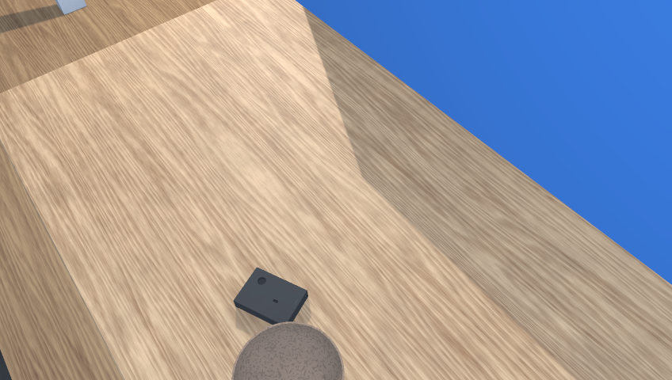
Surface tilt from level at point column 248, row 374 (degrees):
51
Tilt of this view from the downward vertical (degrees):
38
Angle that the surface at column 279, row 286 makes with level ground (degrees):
0
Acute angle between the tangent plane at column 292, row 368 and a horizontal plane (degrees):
0
